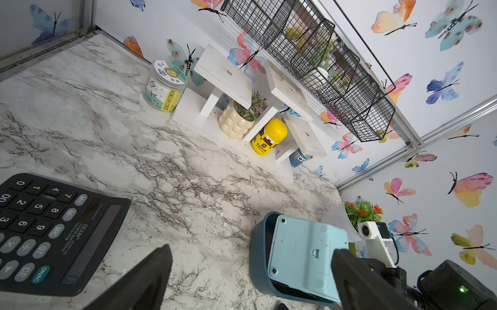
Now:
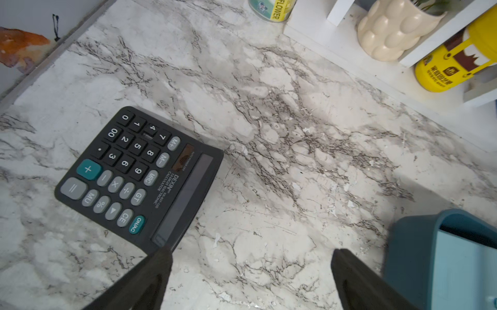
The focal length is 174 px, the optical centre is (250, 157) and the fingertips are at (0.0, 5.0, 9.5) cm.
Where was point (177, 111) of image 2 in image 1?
[79, 175]
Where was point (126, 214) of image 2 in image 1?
[27, 267]
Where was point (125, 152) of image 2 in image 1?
[22, 214]
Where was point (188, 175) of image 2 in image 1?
[97, 222]
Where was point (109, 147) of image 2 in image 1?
[0, 212]
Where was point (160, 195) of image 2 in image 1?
[68, 244]
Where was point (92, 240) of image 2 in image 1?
out of view
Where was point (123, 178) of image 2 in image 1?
[20, 237]
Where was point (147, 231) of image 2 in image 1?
[55, 276]
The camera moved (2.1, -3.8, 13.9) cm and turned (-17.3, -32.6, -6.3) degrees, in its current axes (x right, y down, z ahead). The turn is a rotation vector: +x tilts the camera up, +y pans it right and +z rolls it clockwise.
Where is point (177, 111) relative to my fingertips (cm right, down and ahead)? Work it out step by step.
Match in image 1: (79, 175)
Lens distortion: small
With the camera's turn undone = (79, 175) rotated by (17.3, 32.6, 6.3) degrees = (214, 113)
Disparity in x = 214 - 177 = 37 px
Pixels from centre = 214 - 250 = -36 px
Depth = (focal length × move right - pixels from centre × move ahead) / disparity = (174 × 2.1 - (-36) × 13.9) / 37 = (365.4 - (-500.4)) / 37 = 865.8 / 37 = 23.4 cm
Right of the camera ≈ -9.8 cm
Down from the camera ≈ -5.8 cm
From the fingertips = (right, down, depth) - fingertips = (-9.8, -5.8, 23.4) - (0.0, 5.0, 9.5) = (-9.8, -10.8, 13.9) cm
Between the fingers? no
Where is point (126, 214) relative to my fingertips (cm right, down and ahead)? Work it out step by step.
Match in image 1: (27, 267)
Lens distortion: small
With the camera's turn undone = (27, 267) rotated by (17.3, 32.6, 6.3) degrees = (193, 169)
Disparity in x = 193 - 126 = 67 px
Pixels from centre = 193 - 250 = -57 px
Depth = (focal length × move right - pixels from centre × move ahead) / disparity = (174 × 2.1 - (-57) × 13.9) / 67 = (365.4 - (-792.3)) / 67 = 1157.7 / 67 = 17.3 cm
Right of the camera ≈ -12.3 cm
Down from the camera ≈ 5.2 cm
From the fingertips = (right, down, depth) - fingertips = (-12.3, 5.2, 17.3) - (0.0, 5.0, 9.5) = (-12.3, 0.2, 7.8) cm
Between the fingers? no
